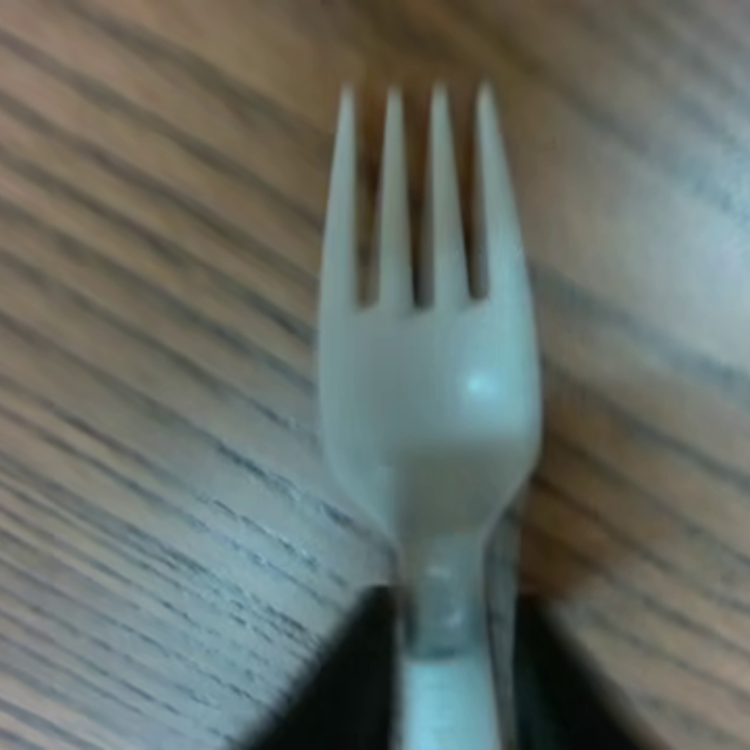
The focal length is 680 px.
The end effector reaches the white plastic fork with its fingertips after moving 0.3 centimeters to the left, 3.6 centimeters up and 0.7 centimeters forward.
